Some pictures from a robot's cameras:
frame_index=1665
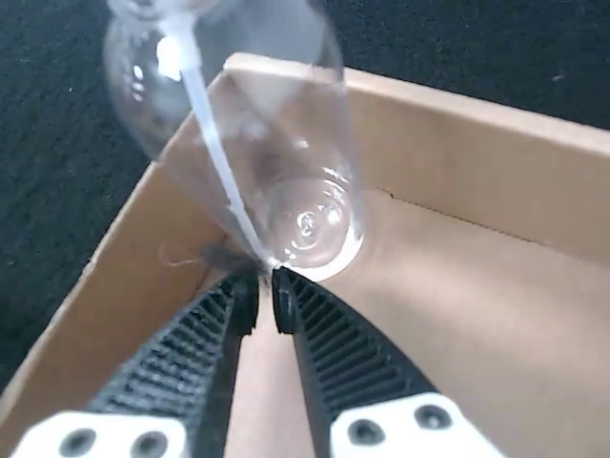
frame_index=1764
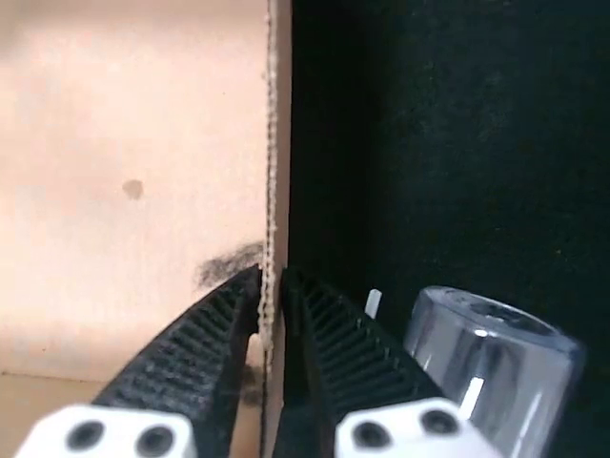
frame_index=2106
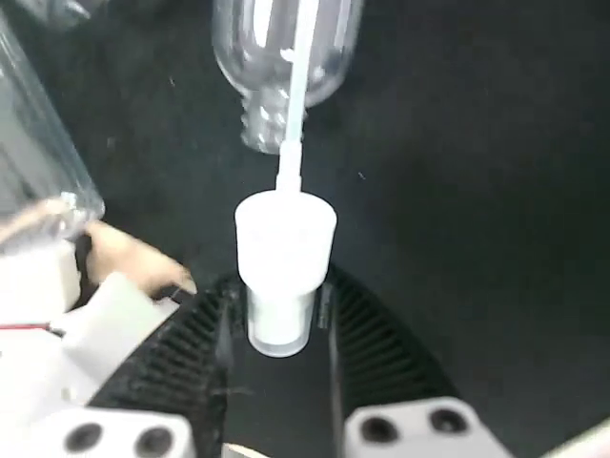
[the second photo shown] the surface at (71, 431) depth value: 7.4 cm
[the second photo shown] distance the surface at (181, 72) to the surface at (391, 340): 10.1 cm
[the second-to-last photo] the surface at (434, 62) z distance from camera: 12.8 cm
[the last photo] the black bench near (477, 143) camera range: 16.5 cm
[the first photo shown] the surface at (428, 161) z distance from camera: 11.8 cm
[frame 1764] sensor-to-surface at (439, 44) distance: 12.7 cm
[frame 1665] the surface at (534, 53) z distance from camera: 15.4 cm
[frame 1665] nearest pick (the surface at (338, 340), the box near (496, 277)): the surface at (338, 340)
